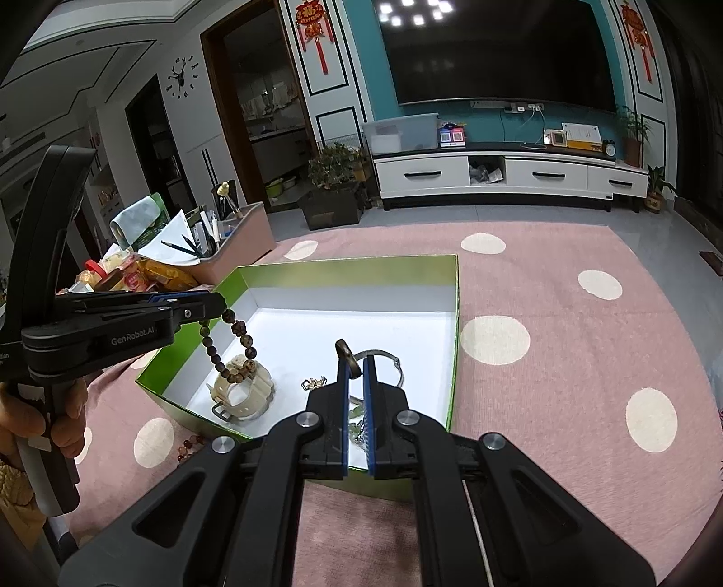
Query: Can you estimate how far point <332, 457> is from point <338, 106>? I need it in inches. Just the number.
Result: 86.3
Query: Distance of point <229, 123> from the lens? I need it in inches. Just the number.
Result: 80.9
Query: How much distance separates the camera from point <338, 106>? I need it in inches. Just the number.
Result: 67.9
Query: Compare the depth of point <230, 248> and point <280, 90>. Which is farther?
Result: point <280, 90>
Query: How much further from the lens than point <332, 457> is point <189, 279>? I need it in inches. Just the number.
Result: 15.8
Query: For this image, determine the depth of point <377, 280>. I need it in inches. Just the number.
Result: 11.5
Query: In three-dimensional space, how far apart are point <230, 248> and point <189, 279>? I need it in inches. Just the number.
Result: 4.3
